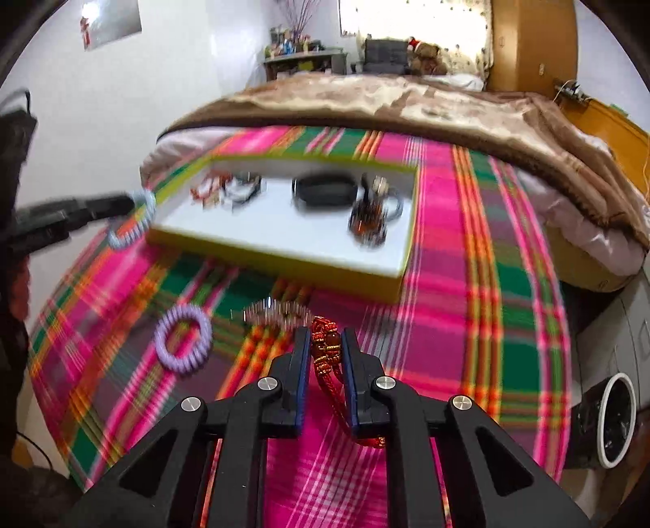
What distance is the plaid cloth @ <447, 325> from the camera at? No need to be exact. roughly 152 mm
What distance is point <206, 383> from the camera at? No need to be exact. roughly 139 mm
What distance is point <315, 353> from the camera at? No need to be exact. roughly 117 mm
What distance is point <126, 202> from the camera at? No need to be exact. roughly 147 mm
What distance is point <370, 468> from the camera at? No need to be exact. roughly 101 mm
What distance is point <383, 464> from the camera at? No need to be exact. roughly 102 mm
